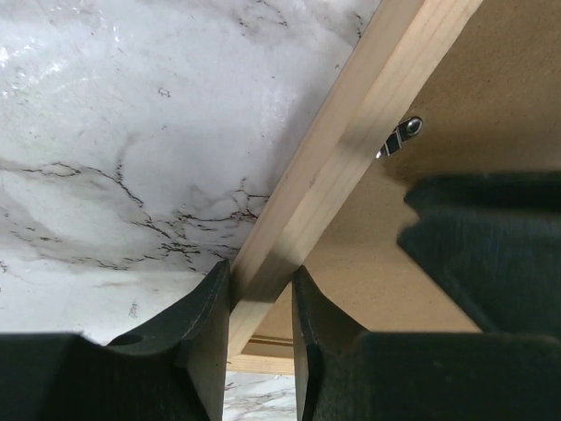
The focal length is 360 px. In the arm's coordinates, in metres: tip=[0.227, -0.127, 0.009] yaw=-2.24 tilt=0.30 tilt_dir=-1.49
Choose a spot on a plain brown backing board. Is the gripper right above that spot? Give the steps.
Plain brown backing board: at (493, 105)
Spot straight below the gripper: (262, 271)
Offset right in the image ≈ 0.081 m
Offset up in the image ≈ 0.064 m
Image right, in the arm's axes = (cos(yaw), sin(yaw)) = (cos(-2.24), sin(-2.24)) = (-0.620, -0.784)
Image up, in the arm's axes = (-sin(yaw), cos(yaw)) = (0.784, -0.620)
Move = offset right * image right + offset up * image up = 0.081 * (-0.620, -0.784) + 0.064 * (0.784, -0.620) = (0.000, -0.103) m
Goal = tip + move = (0.227, -0.127) + (0.000, -0.103) = (0.227, -0.230) m
Length of the move = sqrt(0.000^2 + (-0.103)^2) = 0.103 m
Lined up (within 0.02 m)? 0.103 >= 0.02, so no
